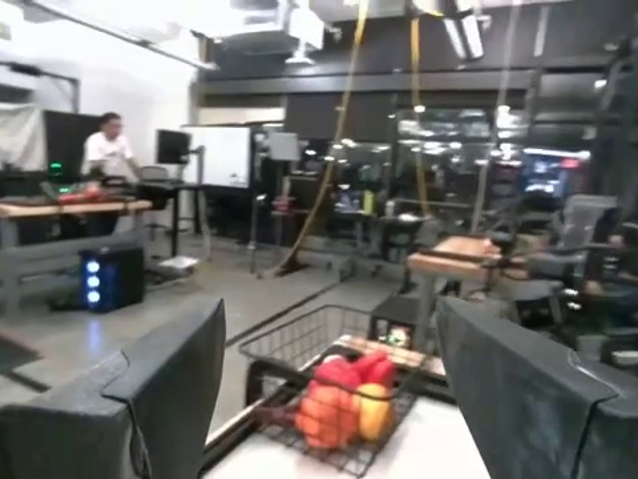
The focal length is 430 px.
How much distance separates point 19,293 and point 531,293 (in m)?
3.221

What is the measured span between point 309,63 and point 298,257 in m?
2.280

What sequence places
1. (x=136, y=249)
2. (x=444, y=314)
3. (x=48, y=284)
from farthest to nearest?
1. (x=136, y=249)
2. (x=48, y=284)
3. (x=444, y=314)

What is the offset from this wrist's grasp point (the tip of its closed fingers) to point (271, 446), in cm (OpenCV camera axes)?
(-6.6, 25.4, 45.4)

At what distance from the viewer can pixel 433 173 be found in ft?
14.978

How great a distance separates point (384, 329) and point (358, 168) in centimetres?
280.9

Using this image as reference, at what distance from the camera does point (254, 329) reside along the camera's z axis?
3.040 meters

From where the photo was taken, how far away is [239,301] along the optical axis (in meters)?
3.590

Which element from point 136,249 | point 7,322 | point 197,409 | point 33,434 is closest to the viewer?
point 33,434

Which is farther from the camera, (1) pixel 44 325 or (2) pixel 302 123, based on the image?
(2) pixel 302 123

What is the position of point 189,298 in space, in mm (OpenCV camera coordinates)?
(-1093, 497, 3550)

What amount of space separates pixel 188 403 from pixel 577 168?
4688 millimetres

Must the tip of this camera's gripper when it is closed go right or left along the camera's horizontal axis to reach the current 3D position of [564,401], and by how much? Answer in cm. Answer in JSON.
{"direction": "right", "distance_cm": 3.3}

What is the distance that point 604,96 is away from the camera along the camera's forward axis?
4.056 m

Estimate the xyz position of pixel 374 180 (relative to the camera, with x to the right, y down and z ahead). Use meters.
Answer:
(0.581, -0.632, 4.670)

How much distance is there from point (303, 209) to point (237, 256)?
1.284 m

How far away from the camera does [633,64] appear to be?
13.030 ft

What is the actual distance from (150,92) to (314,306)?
3438 millimetres

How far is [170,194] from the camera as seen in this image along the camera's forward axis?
3.780 meters

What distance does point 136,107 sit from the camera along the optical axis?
16.395 feet

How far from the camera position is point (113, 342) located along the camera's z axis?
8.567 ft

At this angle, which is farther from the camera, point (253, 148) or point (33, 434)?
point (253, 148)

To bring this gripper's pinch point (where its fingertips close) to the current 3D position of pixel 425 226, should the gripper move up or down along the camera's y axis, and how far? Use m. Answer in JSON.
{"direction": "up", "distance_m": 0.132}

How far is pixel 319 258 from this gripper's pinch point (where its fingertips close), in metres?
4.988

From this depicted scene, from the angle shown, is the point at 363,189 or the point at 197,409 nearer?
the point at 197,409

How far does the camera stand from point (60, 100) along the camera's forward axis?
159.14 inches

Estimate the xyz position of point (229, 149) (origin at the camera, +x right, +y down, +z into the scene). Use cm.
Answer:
(-105.2, -104.4, 497.0)
